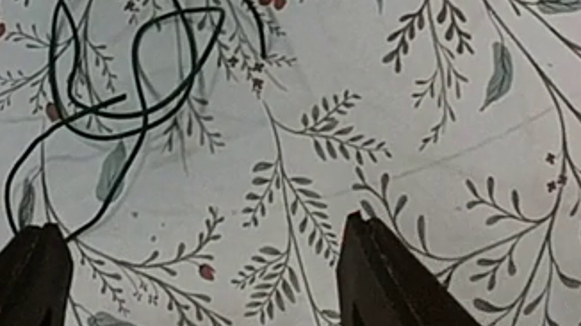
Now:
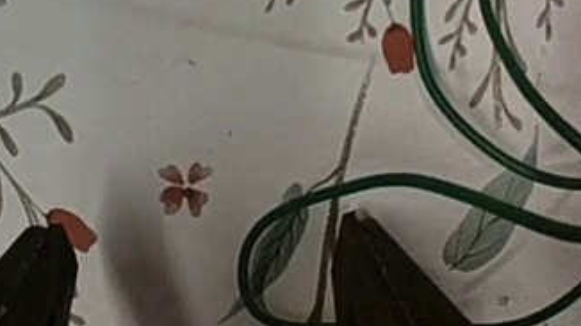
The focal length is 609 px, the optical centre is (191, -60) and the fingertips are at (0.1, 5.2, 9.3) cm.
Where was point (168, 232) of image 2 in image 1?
out of view
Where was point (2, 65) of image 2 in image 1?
out of view
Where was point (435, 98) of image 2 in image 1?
[70, 127]
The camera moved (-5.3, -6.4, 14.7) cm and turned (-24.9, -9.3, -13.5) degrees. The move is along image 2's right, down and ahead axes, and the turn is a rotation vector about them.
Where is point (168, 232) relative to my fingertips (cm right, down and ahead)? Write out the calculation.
Match in image 1: out of view, so can't triangulate
Depth ≈ 10.3 cm
Right of the camera ≈ -0.4 cm
Down from the camera ≈ 5.4 cm
From the fingertips = (right, down, depth) − fingertips = (-0.4, 5.4, 10.3) − (0.1, 5.2, 9.3) = (-0.5, 0.2, 1.0) cm
If I closed now, would that point be between the fingertips? maybe
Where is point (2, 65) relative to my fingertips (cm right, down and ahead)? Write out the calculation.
Match in image 1: out of view, so can't triangulate
Depth ≈ 11.3 cm
Right of the camera ≈ -3.7 cm
Down from the camera ≈ 2.4 cm
From the fingertips = (right, down, depth) − fingertips = (-3.7, 2.4, 11.3) − (0.1, 5.2, 9.3) = (-3.8, -2.8, 2.0) cm
If I closed now, would that point be between the fingertips? no
